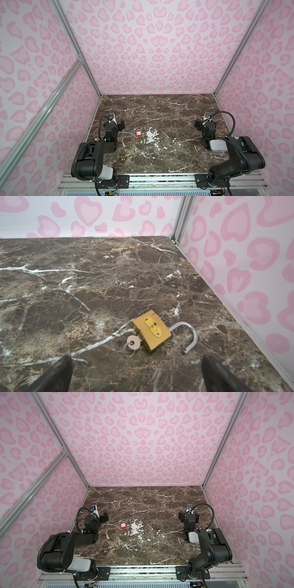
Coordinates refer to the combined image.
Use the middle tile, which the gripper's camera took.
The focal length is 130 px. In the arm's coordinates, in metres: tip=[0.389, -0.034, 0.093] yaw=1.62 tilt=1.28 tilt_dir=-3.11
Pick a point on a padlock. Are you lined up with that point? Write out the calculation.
Padlock: at (151, 330)
Spot straight below the gripper: (129, 391)
Error right in the picture ≈ 0.028 m
Error up in the picture ≈ 0.063 m
Picture right, in the arm's axes = (cos(yaw), sin(yaw)) = (cos(1.62), sin(1.62)) = (-0.049, 0.999)
Picture up, in the arm's axes = (-sin(yaw), cos(yaw)) = (-0.999, -0.049)
Move = error right × picture right + error up × picture up = 0.028 × (-0.049, 0.999) + 0.063 × (-0.999, -0.049) = (-0.064, 0.025) m
New position = tip + move = (0.389, -0.034) + (-0.064, 0.025) = (0.325, -0.009) m
Distance to move = √((-0.064)² + 0.025²) = 0.069 m
Lined up (within 0.02 m)? 0.069 ≥ 0.02, so no
